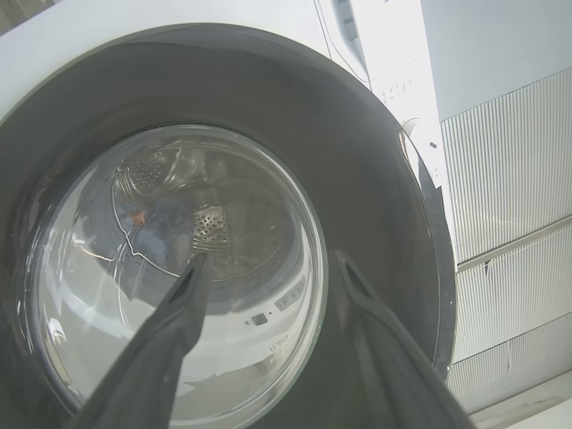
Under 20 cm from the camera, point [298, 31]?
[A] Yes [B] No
B
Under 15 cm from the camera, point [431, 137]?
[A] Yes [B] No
B
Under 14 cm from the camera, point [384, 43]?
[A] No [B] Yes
A
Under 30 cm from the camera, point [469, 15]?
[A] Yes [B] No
B
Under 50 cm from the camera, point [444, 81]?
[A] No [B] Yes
A
